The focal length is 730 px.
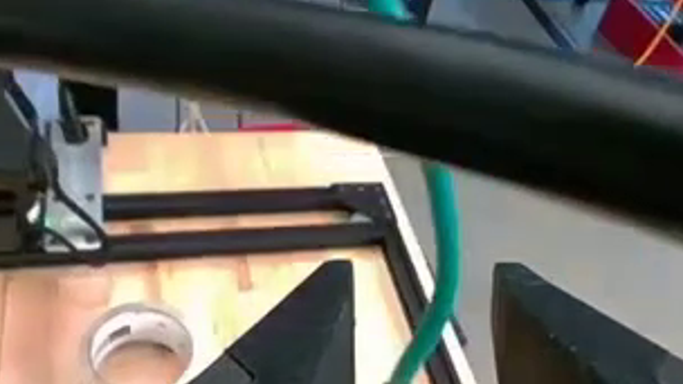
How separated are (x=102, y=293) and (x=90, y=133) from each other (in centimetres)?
20.1

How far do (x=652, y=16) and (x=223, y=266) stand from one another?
8.586 feet

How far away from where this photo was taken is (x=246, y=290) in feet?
2.284

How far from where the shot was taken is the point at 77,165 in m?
0.737

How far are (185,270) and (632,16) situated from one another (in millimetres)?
2663

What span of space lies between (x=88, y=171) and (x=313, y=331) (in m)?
0.701

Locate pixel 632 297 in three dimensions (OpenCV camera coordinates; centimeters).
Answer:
(79.1, 28.6, 195.4)

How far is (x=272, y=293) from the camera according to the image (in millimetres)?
702

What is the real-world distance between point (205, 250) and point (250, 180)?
0.382ft

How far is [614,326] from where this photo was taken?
80 millimetres

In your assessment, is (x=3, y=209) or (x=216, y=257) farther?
(x=216, y=257)

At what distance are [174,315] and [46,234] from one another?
0.525 feet

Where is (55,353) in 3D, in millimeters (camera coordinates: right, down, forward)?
(-239, 135, 615)

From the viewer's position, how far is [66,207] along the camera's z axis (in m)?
0.694

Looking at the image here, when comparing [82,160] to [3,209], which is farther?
[82,160]

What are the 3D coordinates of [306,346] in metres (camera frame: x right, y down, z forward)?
(-0.004, 0.016, 0.077)

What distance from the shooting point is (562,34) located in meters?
2.991

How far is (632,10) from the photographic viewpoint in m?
2.872

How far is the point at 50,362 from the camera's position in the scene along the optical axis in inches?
23.92

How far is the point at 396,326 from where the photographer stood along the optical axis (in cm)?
69.6
